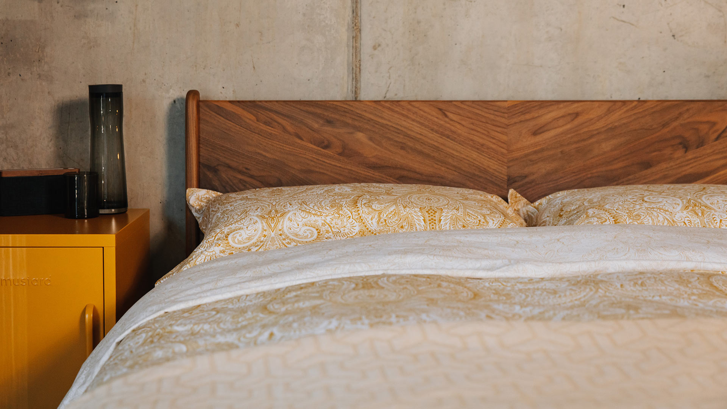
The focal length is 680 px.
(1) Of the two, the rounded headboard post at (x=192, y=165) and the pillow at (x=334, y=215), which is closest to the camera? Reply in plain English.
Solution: The nearer one is the pillow.
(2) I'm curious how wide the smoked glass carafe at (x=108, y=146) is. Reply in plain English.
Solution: I'd put it at 0.07 m.
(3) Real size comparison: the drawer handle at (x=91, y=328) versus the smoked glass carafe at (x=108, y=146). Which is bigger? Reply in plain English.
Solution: The smoked glass carafe comes out bigger.
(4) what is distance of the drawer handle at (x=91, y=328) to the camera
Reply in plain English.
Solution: About 1.36 m.
